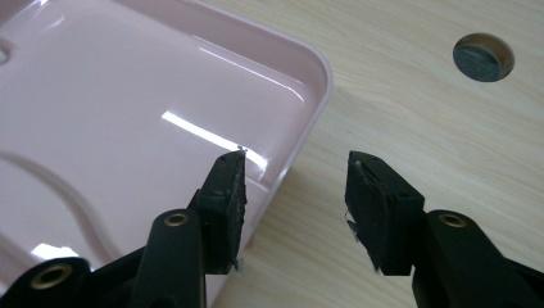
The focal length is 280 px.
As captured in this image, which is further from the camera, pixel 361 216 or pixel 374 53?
pixel 374 53

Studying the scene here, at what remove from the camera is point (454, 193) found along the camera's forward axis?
0.215m

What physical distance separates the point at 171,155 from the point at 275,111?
0.272ft

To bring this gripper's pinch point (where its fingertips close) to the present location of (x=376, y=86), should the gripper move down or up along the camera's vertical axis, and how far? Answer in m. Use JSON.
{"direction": "up", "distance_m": 0.065}

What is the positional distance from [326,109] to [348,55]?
58 mm

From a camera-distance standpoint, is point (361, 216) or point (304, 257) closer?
point (361, 216)

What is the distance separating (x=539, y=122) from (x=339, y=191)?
0.172 metres

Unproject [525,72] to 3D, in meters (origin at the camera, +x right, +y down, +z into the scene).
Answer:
(0.216, -0.069, 0.236)

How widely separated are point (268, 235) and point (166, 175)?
0.295 ft

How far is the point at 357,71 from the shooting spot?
0.250m

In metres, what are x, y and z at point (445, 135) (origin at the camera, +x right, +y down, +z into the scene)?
(0.143, -0.015, 0.228)

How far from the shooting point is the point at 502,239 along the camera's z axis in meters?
0.203

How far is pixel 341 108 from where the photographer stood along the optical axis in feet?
0.792

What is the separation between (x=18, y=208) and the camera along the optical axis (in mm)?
201

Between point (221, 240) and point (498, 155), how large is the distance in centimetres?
24.4

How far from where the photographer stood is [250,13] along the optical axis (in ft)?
0.904

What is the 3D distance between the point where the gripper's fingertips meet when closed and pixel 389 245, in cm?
4.8

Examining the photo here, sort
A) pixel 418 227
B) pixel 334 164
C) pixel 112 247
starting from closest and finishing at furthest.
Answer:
pixel 418 227
pixel 112 247
pixel 334 164

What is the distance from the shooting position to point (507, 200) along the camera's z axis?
0.210m

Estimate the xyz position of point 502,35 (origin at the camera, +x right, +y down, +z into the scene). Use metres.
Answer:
(0.206, -0.106, 0.247)

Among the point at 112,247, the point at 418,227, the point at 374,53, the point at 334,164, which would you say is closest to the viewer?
the point at 418,227

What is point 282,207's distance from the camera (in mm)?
223

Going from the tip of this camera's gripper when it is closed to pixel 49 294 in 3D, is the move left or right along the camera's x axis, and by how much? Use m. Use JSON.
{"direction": "left", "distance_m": 0.049}

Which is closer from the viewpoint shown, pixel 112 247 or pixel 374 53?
pixel 112 247

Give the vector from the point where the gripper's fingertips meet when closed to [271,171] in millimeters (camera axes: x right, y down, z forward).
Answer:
(-9, 6, 90)

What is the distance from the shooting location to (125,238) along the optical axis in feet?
0.634

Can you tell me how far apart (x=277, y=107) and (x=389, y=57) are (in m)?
0.122
